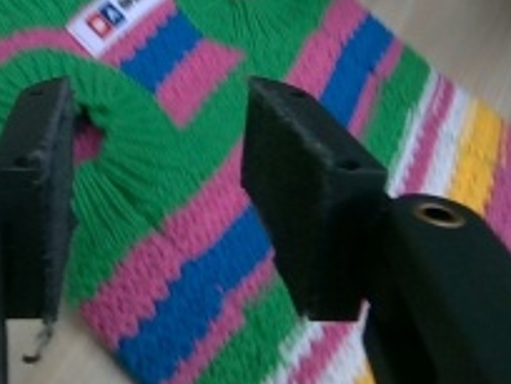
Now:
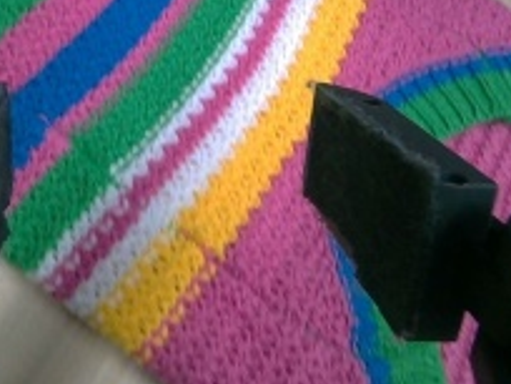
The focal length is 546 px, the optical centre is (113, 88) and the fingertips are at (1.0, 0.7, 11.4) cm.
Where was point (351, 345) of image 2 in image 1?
out of view
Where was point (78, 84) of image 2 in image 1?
[250, 256]
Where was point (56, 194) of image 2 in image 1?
[232, 371]
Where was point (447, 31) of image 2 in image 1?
out of view
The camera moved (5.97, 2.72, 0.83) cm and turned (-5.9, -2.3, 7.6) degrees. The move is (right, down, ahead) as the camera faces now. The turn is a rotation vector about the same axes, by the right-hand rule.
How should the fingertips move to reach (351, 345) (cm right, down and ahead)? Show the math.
Same point in image 1: out of view, so can't triangulate
Estimated depth ≈ 13.2 cm
Right of the camera = (x − centre x) × depth ÷ focal length = (351 − 113) × 13.2 ÷ 546 = 5.8 cm
Down from the camera = (y − centre y) × depth ÷ focal length = (345 − 88) × 13.2 ÷ 546 = 6.2 cm
From the fingertips = (right, down, depth) − fingertips = (5.8, 6.2, 13.2) − (1.0, 0.7, 11.4) = (4.8, 5.5, 1.8) cm
Between the fingers? no
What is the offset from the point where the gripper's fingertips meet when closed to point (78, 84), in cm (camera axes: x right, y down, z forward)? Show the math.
Same point in image 1: (250, 256)
Lens distortion: small
Corrected for the turn = (250, 256) rotated by (5.9, 2.3, -7.6) degrees = (287, 177)
Parallax in x = 287 − 78 = 209 px
Pixels from centre = 287 − 113 = 174 px
Depth = (focal length × move right − pixels from centre × move ahead) ÷ parallax = (546 × 5.97 − 174 × 0.83) ÷ 209 = (3259.62 − 144.42) ÷ 209 = 3115.2 ÷ 209 = 14.9 cm
Right of the camera = (x − centre x) × depth ÷ focal length = (78 − 113) × 14.9 ÷ 546 = -1.0 cm
Down from the camera = (y − centre y) × depth ÷ focal length = (84 − 88) × 14.9 ÷ 546 = -0.1 cm
From the fingertips = (right, down, depth) − fingertips = (-1.0, -0.1, 14.9) − (1.0, 0.7, 11.4) = (-2.0, -0.8, 3.5) cm
Between the fingers? no
